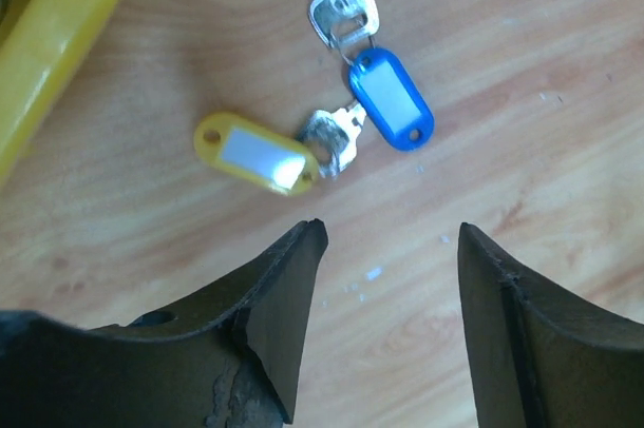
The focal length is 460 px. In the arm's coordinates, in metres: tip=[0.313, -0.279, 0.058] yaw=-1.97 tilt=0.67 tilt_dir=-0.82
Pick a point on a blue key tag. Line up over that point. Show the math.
Blue key tag: pixel (383, 88)
Going straight down, the gripper lands at: (347, 186)
Error right in the picture: about 0.013 m
Error up in the picture: about 0.042 m
Picture right, in the arm's axes = (cos(yaw), sin(yaw)) = (cos(-1.97), sin(-1.97)) = (-0.389, -0.921)
Picture up, in the arm's axes = (-sin(yaw), cos(yaw)) = (0.921, -0.389)
Move = error right * picture right + error up * picture up = 0.013 * (-0.389, -0.921) + 0.042 * (0.921, -0.389) = (0.034, -0.028) m
New position = tip + move = (0.313, -0.279) + (0.034, -0.028) = (0.347, -0.307) m
Distance to move = sqrt(0.034^2 + (-0.028)^2) = 0.044 m
Lined up to begin with (within 0.02 m)? 0.044 >= 0.02, so no
